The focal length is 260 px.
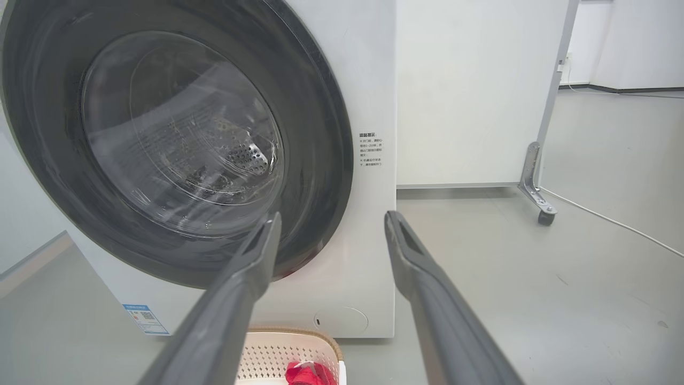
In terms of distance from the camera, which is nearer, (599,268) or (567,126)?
(599,268)

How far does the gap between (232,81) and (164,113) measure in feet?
0.450

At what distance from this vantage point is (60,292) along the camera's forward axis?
33.02 inches

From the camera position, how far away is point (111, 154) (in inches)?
16.59

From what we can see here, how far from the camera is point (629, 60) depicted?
80.88 inches

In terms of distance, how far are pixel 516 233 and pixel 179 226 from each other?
3.149 ft

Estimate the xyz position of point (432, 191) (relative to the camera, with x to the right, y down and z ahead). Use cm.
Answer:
(40.0, -10.5, 119.7)

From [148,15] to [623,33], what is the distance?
3.326 metres

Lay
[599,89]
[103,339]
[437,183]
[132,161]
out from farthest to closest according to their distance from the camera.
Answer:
1. [599,89]
2. [437,183]
3. [103,339]
4. [132,161]

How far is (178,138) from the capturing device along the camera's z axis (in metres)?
0.436

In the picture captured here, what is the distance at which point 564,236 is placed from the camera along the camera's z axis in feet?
2.758

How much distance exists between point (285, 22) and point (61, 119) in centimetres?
35.4

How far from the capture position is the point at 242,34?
1.000ft

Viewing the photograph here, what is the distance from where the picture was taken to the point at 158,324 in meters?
0.579

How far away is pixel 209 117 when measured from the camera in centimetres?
41.6

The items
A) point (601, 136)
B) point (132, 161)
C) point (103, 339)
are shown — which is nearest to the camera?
point (132, 161)

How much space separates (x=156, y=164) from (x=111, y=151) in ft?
0.209

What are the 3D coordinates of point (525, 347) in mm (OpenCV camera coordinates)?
(380, 279, 549)

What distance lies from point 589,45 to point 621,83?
0.437 meters

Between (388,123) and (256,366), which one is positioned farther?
(256,366)

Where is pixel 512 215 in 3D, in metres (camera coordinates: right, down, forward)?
(0.622, 0.003, 0.977)

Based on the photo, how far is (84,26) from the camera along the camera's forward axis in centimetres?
29.8

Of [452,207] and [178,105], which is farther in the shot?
[452,207]
